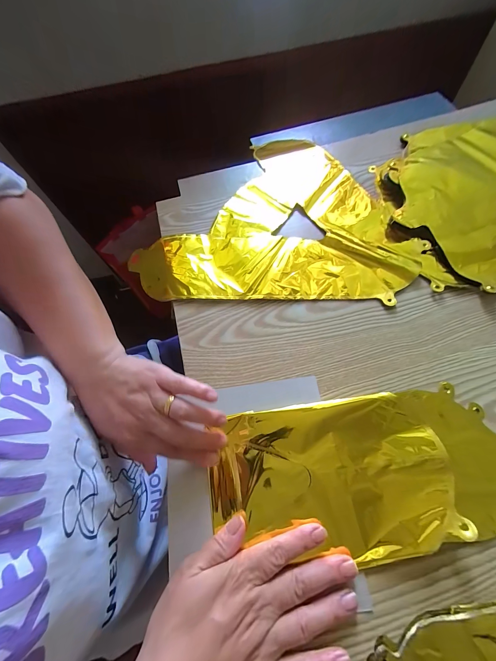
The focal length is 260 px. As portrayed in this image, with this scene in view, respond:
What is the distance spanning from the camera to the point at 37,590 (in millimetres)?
143

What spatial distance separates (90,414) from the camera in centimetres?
24.2

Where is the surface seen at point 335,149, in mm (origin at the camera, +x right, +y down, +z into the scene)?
(154, -318, 455)

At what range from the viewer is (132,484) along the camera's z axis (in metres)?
0.272

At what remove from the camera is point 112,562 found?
0.222 meters

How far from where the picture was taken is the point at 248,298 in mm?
332

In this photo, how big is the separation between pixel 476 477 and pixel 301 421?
0.535 ft

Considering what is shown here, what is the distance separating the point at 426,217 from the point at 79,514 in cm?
50.1

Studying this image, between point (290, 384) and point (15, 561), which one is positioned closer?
point (15, 561)

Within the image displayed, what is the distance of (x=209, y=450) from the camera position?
249 millimetres

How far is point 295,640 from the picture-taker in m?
0.186

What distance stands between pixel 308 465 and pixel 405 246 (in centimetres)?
31.2

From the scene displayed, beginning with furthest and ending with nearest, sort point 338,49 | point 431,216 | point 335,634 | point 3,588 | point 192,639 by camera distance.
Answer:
point 338,49 > point 431,216 > point 335,634 > point 192,639 > point 3,588

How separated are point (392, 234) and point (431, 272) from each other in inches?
3.05

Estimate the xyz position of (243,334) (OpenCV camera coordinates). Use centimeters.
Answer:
(-0.6, 0.5, 31.4)

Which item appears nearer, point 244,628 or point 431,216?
point 244,628

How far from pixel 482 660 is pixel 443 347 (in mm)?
250

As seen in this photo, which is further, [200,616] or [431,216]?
[431,216]

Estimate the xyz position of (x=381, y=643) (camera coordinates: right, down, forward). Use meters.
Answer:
(0.102, 0.239, 0.197)

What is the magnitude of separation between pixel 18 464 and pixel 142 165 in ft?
3.077

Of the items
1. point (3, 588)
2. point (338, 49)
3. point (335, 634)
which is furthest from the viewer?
point (338, 49)

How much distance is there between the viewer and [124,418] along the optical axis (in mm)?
228

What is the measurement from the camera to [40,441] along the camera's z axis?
0.164 meters
